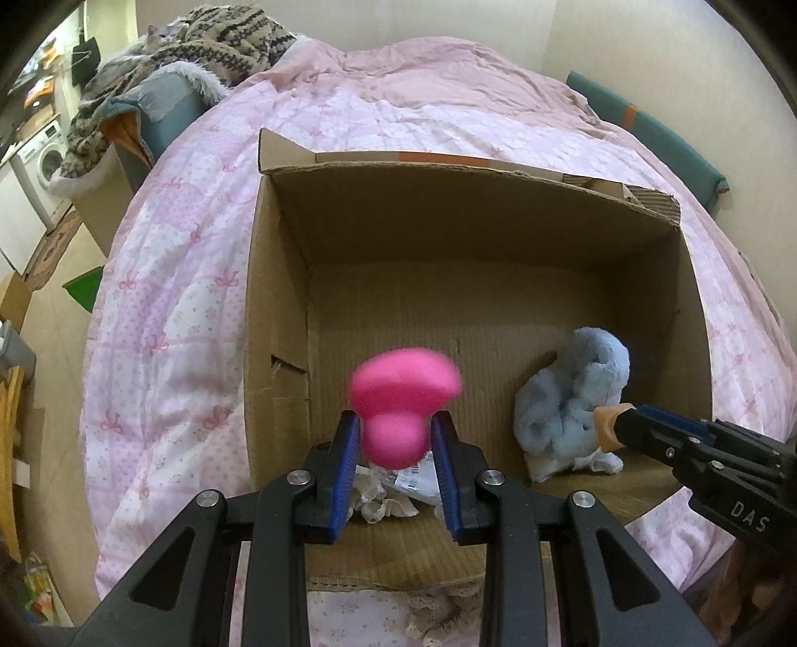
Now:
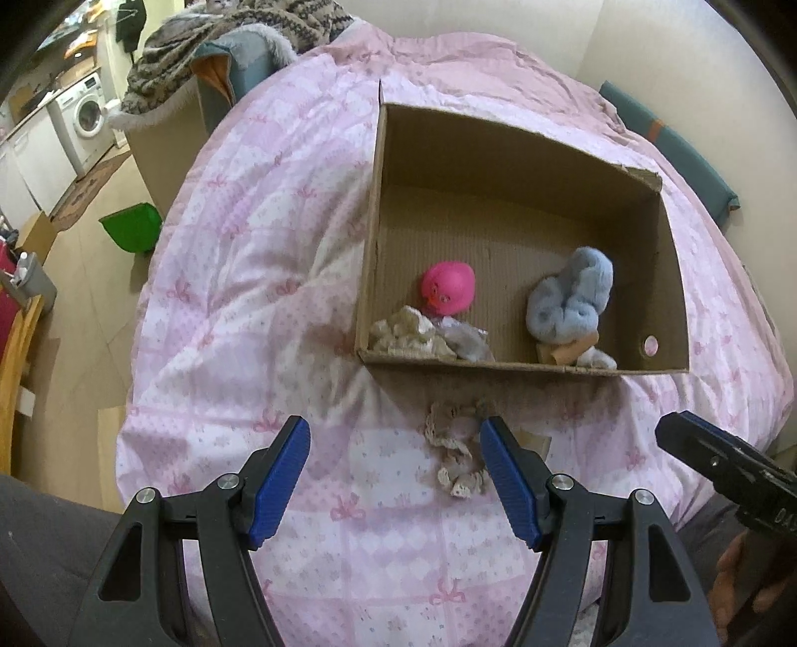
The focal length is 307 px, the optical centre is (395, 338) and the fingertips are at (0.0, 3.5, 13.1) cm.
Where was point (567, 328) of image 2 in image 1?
[568, 448]
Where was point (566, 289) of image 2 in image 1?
[566, 388]
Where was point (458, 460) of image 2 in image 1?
[429, 613]
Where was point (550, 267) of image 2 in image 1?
[542, 344]
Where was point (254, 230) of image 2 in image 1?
[170, 344]
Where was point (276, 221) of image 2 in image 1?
[192, 329]
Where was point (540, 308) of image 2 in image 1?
[531, 417]
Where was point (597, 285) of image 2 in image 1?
[610, 388]
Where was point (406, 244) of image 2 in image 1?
[346, 353]
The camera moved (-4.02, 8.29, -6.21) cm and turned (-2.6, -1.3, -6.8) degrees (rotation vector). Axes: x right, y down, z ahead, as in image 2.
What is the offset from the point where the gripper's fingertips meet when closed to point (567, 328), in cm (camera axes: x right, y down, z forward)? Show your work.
Same point in image 1: (568, 448)
Lens distortion: too large to triangulate
Depth ≈ 22.6 cm
Right of the camera ≈ 14.3 cm
Down from the camera ≈ -0.9 cm
Offset = (right, down, depth) − fingertips = (14.3, -0.9, 22.6) − (0.0, 3.5, 13.1) = (14.3, -4.4, 9.5) cm
Between the fingers? no
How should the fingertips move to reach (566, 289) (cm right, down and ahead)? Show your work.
Same point in image 1: (566, 388)
Lens distortion: too large to triangulate
Depth ≈ 24.1 cm
Right of the camera ≈ 15.3 cm
Down from the camera ≈ -4.4 cm
Offset = (right, down, depth) − fingertips = (15.3, -4.4, 24.1) − (0.0, 3.5, 13.1) = (15.3, -7.9, 11.0) cm
Between the fingers? no
